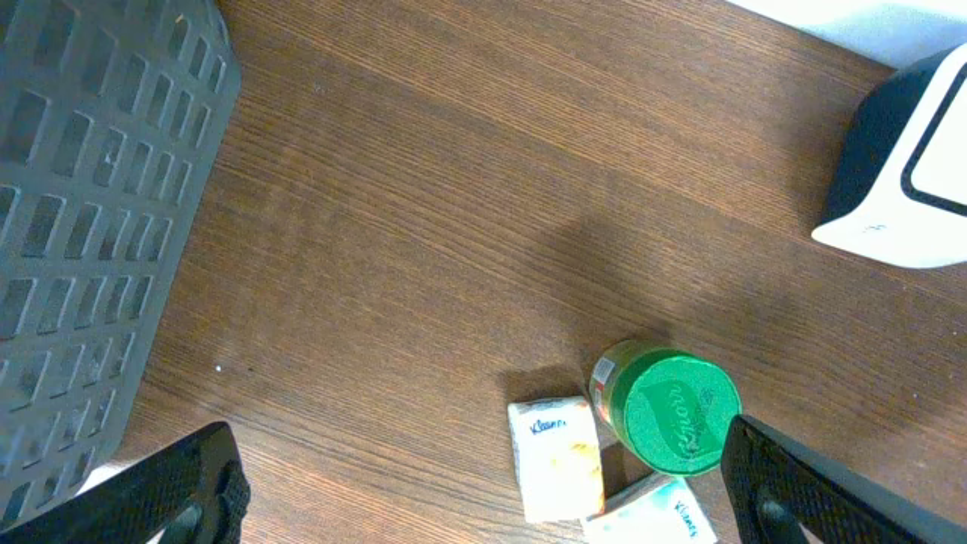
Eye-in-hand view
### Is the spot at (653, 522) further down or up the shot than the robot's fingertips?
down

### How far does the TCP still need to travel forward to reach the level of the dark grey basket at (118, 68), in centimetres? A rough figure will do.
16

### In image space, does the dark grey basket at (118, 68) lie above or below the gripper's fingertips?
above

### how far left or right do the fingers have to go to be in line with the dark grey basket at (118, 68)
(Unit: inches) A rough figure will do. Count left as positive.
+6

